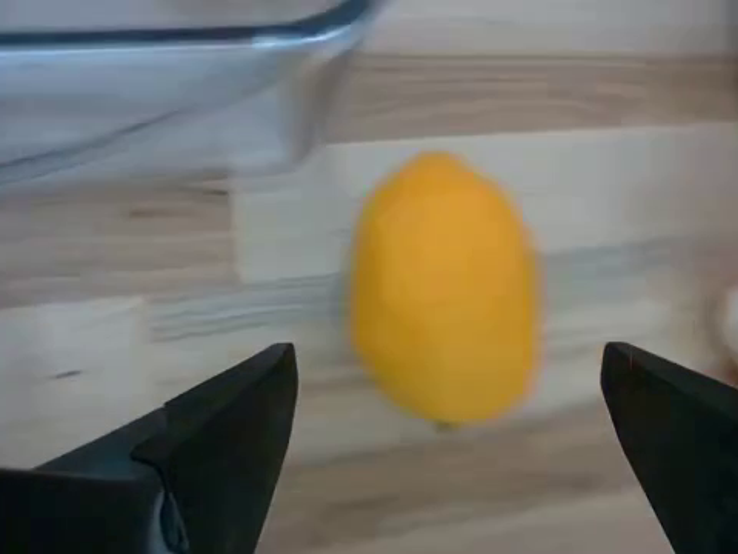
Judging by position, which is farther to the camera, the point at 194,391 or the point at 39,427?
the point at 39,427

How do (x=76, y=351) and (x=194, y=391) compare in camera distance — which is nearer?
(x=194, y=391)

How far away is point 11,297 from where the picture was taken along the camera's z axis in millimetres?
154

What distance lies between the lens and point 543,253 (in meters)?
0.172

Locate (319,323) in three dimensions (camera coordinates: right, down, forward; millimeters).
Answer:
(-16, 15, 163)

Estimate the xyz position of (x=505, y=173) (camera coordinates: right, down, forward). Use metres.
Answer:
(0.048, -0.036, 0.172)

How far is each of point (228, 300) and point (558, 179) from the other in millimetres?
121

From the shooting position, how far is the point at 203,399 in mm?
80

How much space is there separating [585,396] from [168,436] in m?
0.148

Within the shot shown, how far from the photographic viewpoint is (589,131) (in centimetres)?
17.7

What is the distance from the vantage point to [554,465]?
16.9 cm

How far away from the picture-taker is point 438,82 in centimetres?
17.2

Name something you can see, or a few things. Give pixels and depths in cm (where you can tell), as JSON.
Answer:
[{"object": "clear tray", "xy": [109, 93]}, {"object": "yellow lemon", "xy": [443, 285], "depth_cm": 12.2}]

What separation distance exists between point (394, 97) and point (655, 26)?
107mm

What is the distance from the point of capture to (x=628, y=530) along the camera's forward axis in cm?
17.0

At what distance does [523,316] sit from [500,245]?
20 mm

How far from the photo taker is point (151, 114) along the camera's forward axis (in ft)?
0.523
